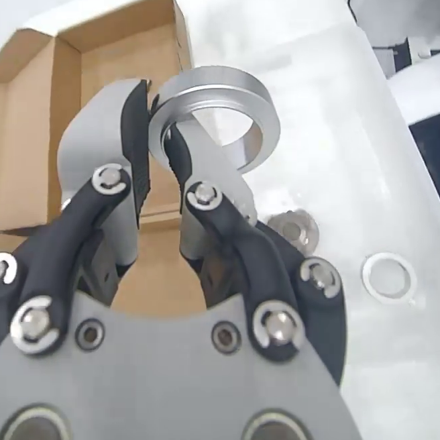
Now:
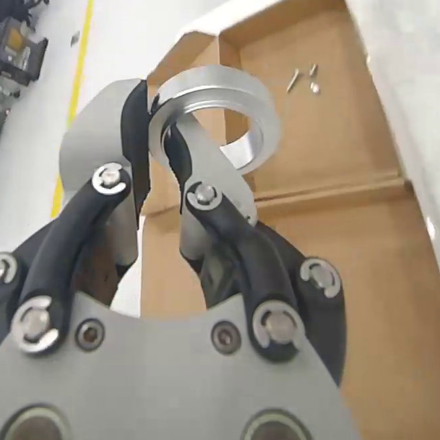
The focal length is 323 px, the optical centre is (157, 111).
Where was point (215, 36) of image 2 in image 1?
[52, 37]
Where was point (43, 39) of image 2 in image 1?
out of view
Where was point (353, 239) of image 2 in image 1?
[164, 263]
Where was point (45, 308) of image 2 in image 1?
on the gripper
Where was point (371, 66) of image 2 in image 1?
hidden
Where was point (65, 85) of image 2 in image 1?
out of view
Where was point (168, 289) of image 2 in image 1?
out of view
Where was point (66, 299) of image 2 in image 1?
on the gripper
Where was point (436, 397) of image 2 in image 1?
hidden
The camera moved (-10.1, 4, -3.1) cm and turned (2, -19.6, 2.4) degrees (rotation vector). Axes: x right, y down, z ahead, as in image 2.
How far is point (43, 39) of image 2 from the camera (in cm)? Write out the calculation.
In image 1: out of view, so can't triangulate
Estimated depth ≈ 320.0 cm
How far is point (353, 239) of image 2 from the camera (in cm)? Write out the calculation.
In image 1: (164, 263)
Lens distortion: too large to triangulate
Estimated depth ≈ 40.6 cm
